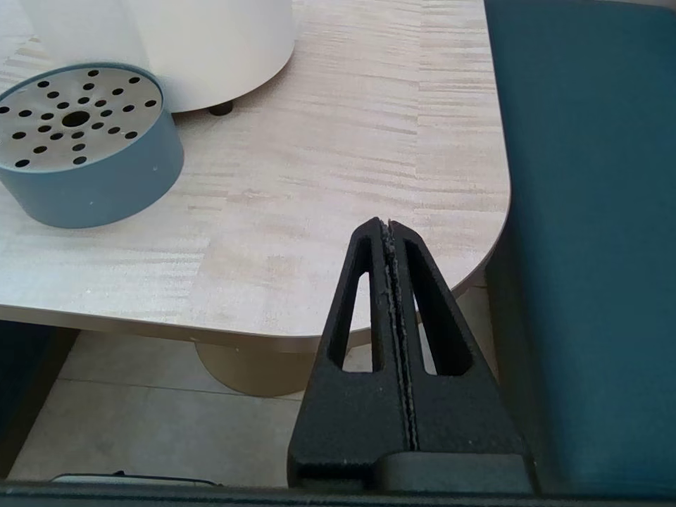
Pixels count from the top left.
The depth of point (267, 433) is 95 centimeters.
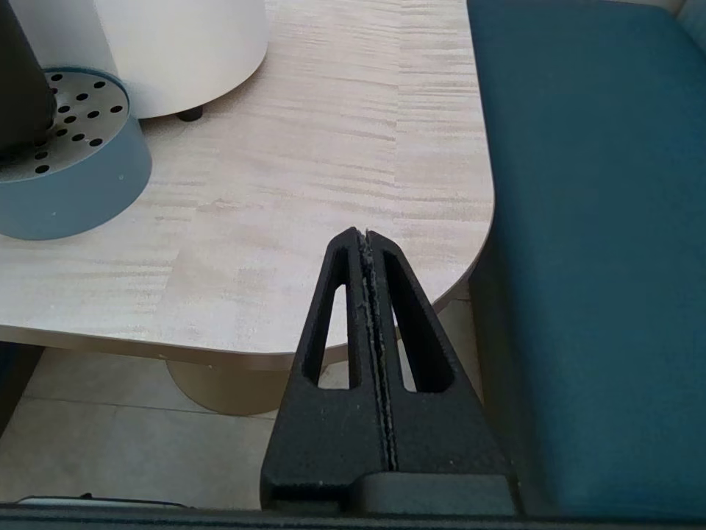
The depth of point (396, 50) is 45 centimeters.
